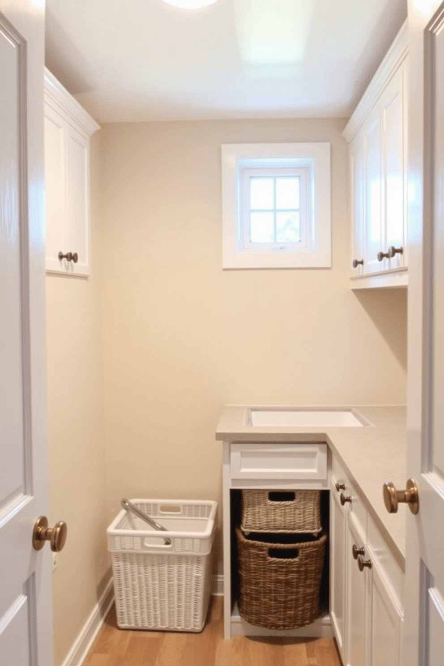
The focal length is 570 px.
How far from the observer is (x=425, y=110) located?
908 mm

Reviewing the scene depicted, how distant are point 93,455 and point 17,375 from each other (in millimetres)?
1828

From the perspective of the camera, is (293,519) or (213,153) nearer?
(293,519)

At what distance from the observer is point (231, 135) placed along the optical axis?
285 centimetres

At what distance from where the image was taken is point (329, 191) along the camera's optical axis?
283 centimetres

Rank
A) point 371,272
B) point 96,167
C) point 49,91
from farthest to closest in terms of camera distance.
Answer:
point 96,167, point 371,272, point 49,91

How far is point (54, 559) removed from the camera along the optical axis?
2080 millimetres

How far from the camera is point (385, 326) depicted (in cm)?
285

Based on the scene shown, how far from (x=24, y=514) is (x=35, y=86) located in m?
0.77

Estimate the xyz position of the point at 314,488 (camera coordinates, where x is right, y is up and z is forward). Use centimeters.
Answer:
(39, -66, 240)

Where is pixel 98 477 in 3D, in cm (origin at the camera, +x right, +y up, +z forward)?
(-60, -70, 277)

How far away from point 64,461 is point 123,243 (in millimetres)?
1159

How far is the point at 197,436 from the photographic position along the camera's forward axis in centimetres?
291

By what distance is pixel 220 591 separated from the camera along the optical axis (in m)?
2.85

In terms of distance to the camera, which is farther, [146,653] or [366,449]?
[146,653]

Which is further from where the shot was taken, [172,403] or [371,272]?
[172,403]

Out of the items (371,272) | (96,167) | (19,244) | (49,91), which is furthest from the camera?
(96,167)

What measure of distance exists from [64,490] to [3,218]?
159cm

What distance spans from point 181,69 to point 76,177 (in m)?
0.61

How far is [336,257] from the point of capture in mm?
2861

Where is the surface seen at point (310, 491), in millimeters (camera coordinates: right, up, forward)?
(377, -671, 2418)

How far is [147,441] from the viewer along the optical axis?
2.92 metres

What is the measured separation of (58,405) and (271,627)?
129 centimetres
